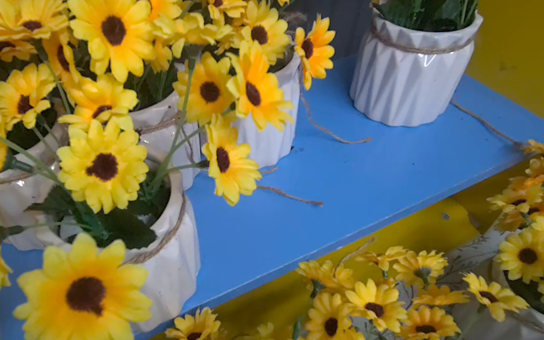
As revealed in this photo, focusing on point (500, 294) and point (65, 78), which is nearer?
point (65, 78)

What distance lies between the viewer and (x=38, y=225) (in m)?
0.157

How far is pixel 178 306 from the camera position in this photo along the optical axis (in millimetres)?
206

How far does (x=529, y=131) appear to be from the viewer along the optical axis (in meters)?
0.380

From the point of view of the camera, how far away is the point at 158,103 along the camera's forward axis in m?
0.225

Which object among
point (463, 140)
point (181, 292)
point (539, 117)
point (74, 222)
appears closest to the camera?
point (74, 222)

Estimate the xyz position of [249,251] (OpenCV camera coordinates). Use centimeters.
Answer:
(-1.9, 5.8, 25.9)

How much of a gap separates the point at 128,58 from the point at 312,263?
178 mm

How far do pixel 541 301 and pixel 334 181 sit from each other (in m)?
0.183

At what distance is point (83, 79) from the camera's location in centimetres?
14.6

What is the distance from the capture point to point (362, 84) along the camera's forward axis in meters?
0.375

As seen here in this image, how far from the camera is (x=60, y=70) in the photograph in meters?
0.156

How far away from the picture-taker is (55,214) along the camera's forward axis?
17.0 centimetres

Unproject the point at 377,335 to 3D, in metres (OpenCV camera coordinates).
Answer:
(0.070, 0.108, 0.249)

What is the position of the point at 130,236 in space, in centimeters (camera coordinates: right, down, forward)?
(-6.8, 3.0, 15.7)

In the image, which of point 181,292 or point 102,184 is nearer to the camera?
point 102,184

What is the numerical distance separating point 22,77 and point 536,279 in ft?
1.204

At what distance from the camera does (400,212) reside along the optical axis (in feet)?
0.981

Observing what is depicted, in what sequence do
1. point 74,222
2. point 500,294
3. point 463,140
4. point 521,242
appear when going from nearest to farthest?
point 74,222, point 500,294, point 521,242, point 463,140

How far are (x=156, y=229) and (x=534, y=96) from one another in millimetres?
390

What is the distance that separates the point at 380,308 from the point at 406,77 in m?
0.193

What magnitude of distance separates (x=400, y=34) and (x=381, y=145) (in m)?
0.087
